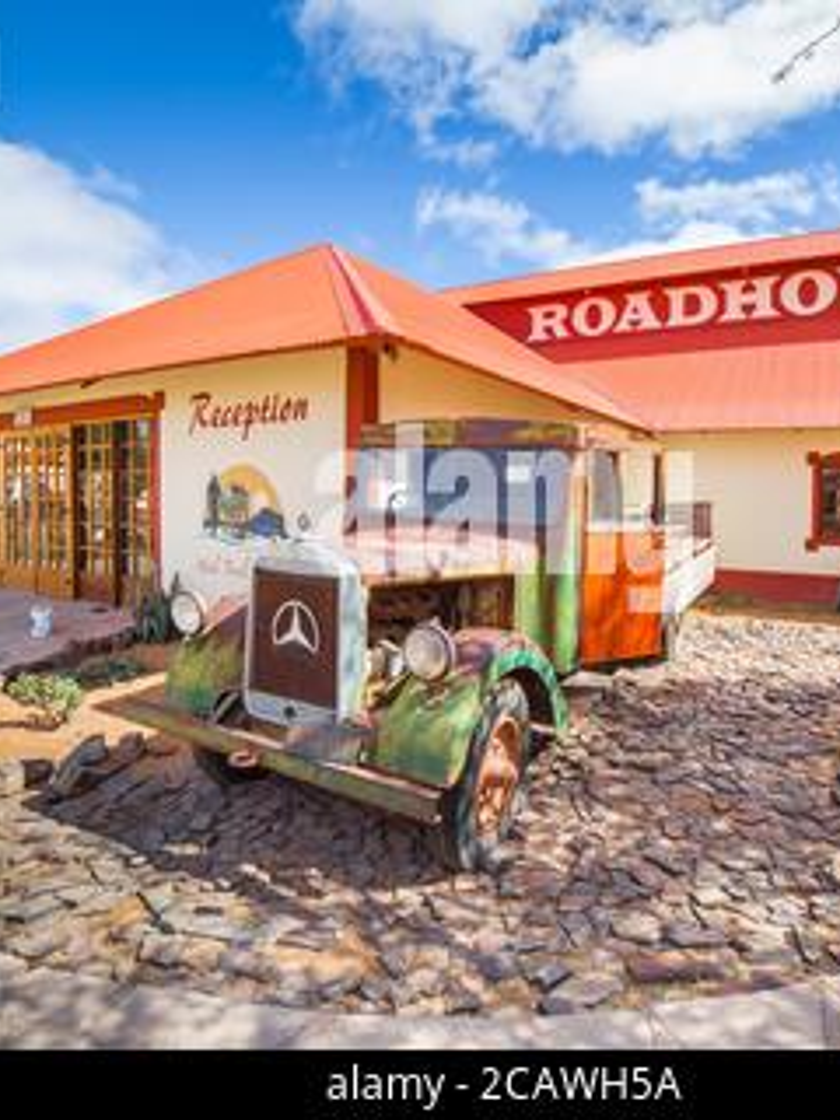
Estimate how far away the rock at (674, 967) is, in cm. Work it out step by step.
Opposite edges: (626, 967), (722, 967)
True size: about 36.4 cm
Size in pixels = 722 - 626 = 96 px
Focal length: about 710 px
Distance = focal length * true size / size in pixels = 710 * 36.4 / 96 = 269.2 cm
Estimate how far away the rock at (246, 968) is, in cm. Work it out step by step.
Opposite edges: (222, 959), (276, 970)
True size: about 20.6 cm
Size in pixels = sqrt((276 - 222)^2 + (970 - 959)^2) = 55 px
Distance = focal length * true size / size in pixels = 710 * 20.6 / 55 = 265.9 cm
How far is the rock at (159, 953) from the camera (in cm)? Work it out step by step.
Opposite edges: (136, 950), (190, 950)
True size: about 20.4 cm
Size in pixels = 190 - 136 = 54 px
Distance = focal length * true size / size in pixels = 710 * 20.4 / 54 = 268.2 cm
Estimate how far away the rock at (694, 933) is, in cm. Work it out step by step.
Opposite edges: (662, 933), (726, 938)
True size: about 26.1 cm
Size in pixels = sqrt((726 - 662)^2 + (938 - 933)^2) = 64 px
Distance = focal length * true size / size in pixels = 710 * 26.1 / 64 = 289.5 cm
